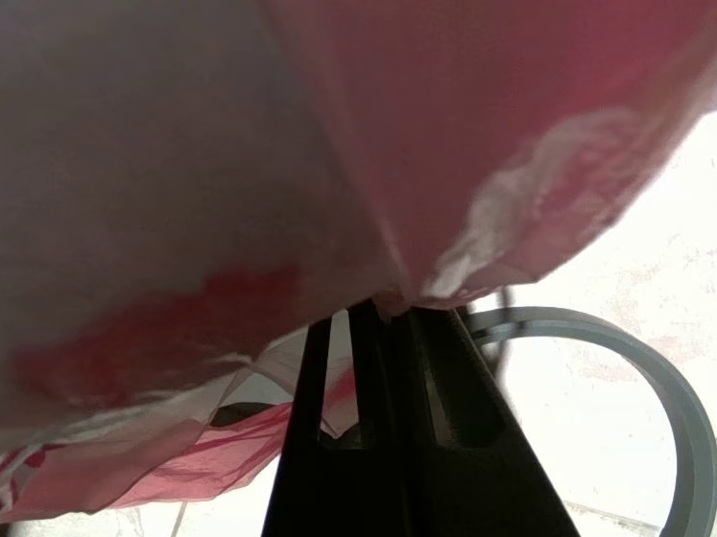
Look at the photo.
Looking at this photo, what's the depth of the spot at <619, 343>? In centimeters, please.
around 37.1 centimeters
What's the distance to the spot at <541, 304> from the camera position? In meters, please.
around 0.360 meters
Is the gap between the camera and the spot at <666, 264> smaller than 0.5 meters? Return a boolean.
true
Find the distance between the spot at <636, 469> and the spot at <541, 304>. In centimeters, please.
around 13.1 centimeters
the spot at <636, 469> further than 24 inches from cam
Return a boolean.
false
